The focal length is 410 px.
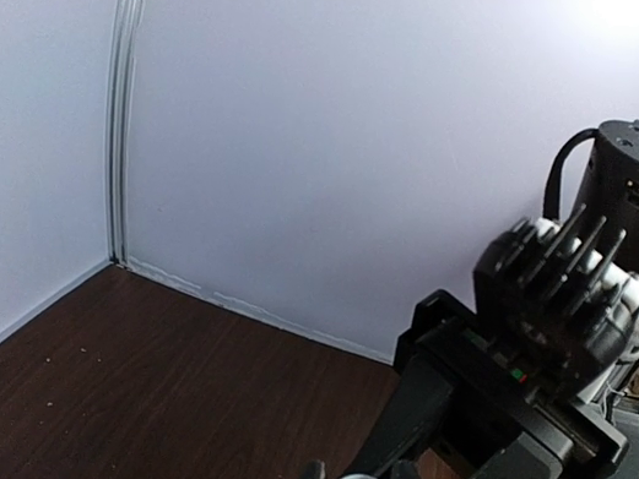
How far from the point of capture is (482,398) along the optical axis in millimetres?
125

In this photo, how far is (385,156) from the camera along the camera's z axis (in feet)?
1.94

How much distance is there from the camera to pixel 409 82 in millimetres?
545

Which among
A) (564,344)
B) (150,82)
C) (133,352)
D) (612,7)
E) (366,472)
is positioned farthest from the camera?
(150,82)

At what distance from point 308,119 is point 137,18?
0.38 meters

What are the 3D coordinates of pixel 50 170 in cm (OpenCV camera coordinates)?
(-45.0, -12.0, 59.0)

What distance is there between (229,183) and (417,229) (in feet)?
1.04

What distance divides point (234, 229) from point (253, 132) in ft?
0.57

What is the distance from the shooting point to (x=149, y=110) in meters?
0.69

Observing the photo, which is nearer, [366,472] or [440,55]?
[366,472]

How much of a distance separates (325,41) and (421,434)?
22.15 inches

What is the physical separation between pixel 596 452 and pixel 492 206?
497 mm

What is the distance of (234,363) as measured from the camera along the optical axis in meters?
0.59

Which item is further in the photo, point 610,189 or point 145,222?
point 145,222

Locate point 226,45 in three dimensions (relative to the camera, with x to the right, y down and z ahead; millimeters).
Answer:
(-152, -310, 605)

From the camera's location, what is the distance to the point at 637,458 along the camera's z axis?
1.583 ft

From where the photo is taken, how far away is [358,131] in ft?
1.94

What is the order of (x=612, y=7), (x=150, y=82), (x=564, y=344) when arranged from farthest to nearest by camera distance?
(x=150, y=82) > (x=612, y=7) > (x=564, y=344)

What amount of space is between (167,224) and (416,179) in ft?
1.53

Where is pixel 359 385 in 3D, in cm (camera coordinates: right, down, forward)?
(6.0, 22.1, 59.7)

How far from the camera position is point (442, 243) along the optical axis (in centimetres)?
60.8

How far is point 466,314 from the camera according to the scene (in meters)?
0.15

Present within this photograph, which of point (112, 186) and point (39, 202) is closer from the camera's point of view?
point (39, 202)
